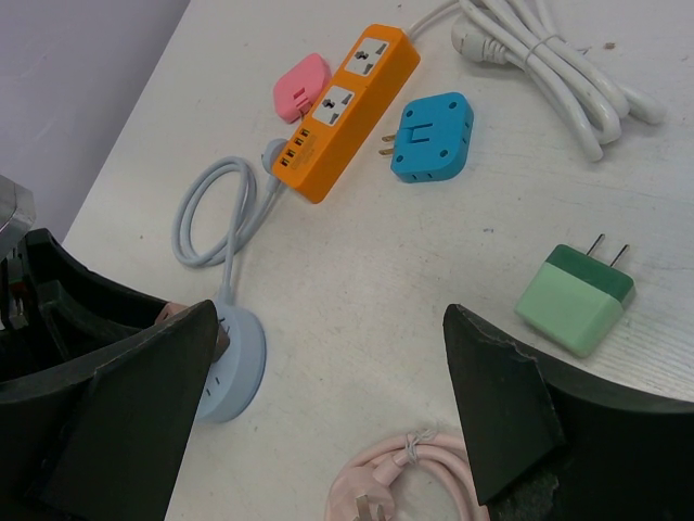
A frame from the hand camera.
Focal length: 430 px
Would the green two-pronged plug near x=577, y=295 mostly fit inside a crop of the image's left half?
No
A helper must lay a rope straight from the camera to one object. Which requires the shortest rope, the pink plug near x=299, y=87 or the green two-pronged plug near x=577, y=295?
The green two-pronged plug
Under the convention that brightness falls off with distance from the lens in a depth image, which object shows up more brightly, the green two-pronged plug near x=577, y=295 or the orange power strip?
The green two-pronged plug
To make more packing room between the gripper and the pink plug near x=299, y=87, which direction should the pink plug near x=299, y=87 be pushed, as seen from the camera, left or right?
Left
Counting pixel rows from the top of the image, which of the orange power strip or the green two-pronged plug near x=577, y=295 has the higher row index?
The green two-pronged plug
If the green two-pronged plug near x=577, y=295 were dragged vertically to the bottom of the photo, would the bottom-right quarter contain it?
Yes
